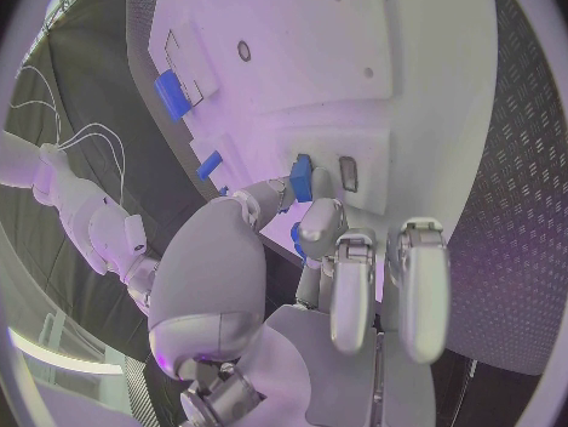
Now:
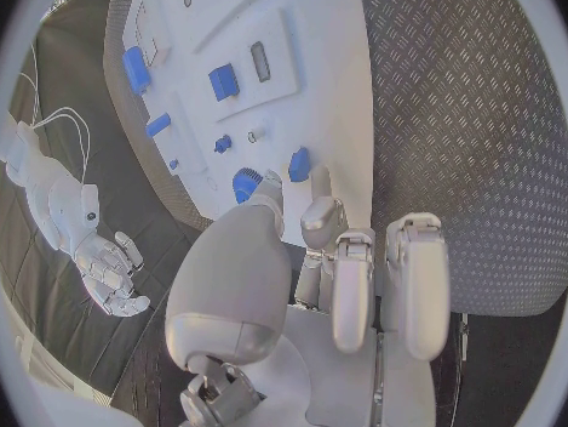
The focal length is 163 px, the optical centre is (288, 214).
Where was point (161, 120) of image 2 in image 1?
[212, 160]
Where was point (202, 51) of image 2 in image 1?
[265, 113]
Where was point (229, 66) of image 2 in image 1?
[307, 157]
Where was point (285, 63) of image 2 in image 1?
[378, 190]
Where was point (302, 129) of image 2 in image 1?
[375, 230]
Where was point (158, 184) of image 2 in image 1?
[197, 183]
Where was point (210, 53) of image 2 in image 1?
[277, 122]
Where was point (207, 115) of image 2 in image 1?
[268, 171]
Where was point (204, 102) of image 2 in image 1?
[264, 159]
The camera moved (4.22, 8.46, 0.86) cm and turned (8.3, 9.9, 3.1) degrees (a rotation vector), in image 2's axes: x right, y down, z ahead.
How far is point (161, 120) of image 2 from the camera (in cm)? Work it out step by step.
Match in image 1: (212, 160)
Lens distortion: too large to triangulate
Depth ≈ 17.8 cm
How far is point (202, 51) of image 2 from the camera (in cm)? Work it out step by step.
Match in image 1: (265, 113)
Lens distortion: too large to triangulate
Depth ≈ 12.0 cm
